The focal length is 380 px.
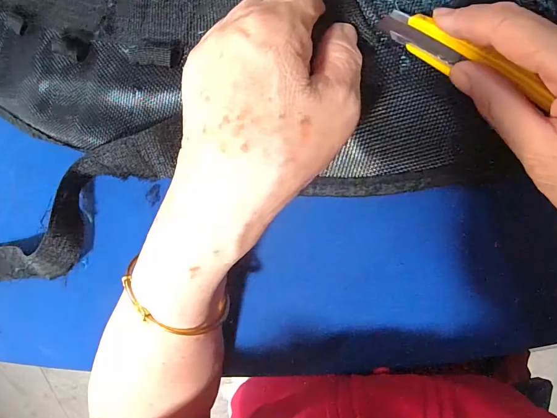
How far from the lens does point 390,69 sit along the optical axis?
203 mm

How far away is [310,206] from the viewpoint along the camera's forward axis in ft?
0.774

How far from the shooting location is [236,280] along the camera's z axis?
10.22 inches

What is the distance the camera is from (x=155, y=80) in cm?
23.0

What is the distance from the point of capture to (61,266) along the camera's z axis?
26.5 cm

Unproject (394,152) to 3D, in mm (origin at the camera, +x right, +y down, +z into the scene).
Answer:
(67, -34, 213)

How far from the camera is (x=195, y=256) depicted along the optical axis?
165 mm

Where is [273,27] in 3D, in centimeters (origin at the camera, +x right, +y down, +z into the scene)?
(-0.3, -7.5, 14.3)

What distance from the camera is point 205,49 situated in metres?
0.161

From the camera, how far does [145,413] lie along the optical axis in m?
0.223

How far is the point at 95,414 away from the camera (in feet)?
0.793

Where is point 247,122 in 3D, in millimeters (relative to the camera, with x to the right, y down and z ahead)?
(-12, -34, 146)

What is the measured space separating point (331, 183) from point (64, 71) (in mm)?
213
